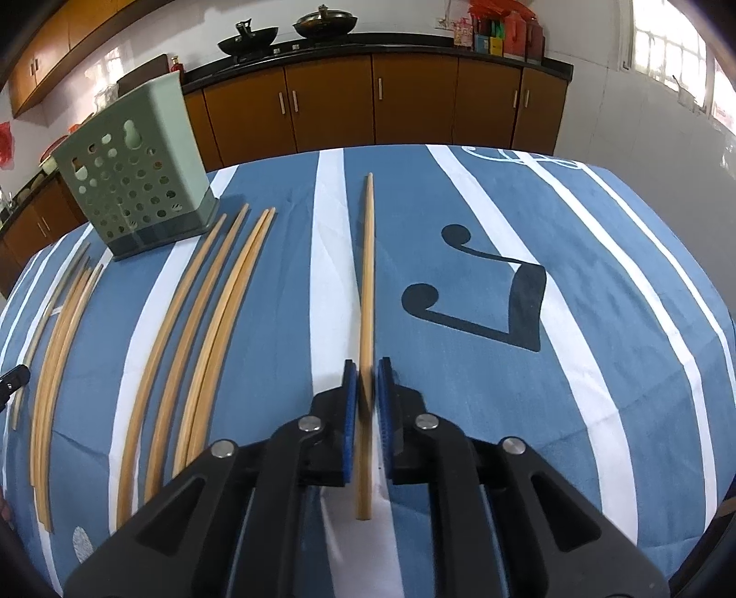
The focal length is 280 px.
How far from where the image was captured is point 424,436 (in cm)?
6.8

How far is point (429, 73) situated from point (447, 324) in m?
1.35

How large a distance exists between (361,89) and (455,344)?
1.29 metres

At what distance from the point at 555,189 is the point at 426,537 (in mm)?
342

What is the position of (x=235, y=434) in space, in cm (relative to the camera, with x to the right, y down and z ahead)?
(-6.1, 6.3, 11.1)

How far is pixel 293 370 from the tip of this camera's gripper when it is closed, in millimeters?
37

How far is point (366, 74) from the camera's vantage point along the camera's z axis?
0.94 metres

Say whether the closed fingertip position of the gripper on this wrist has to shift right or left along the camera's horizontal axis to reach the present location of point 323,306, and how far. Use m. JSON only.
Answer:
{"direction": "left", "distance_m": 0.025}

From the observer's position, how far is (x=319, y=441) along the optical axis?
70 millimetres

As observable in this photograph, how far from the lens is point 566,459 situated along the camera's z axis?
0.09 meters

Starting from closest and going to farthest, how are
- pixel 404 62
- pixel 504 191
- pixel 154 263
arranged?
pixel 154 263, pixel 504 191, pixel 404 62

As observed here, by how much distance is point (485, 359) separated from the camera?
0.13 metres

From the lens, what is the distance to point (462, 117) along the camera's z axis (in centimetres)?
115.5

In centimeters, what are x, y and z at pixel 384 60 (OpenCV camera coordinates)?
(7.9, -104.1, 89.8)

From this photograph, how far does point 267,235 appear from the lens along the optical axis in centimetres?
20.3

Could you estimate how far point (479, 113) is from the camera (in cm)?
113.8

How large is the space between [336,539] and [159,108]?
0.27 metres

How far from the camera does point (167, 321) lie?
0.15m

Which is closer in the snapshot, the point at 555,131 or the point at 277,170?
the point at 277,170

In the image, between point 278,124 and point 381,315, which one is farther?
point 278,124

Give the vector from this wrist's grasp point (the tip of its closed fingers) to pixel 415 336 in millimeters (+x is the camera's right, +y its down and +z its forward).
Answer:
(24, -18, 13)

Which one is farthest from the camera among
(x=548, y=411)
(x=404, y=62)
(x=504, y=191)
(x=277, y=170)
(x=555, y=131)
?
(x=555, y=131)

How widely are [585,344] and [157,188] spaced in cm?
32.5

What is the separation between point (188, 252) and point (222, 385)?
0.13 metres

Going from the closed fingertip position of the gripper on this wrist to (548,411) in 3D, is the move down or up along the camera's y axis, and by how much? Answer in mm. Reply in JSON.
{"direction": "down", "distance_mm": 18}

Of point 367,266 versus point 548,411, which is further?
point 367,266

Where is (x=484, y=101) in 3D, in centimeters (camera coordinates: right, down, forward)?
(59.7, -100.6, 108.2)
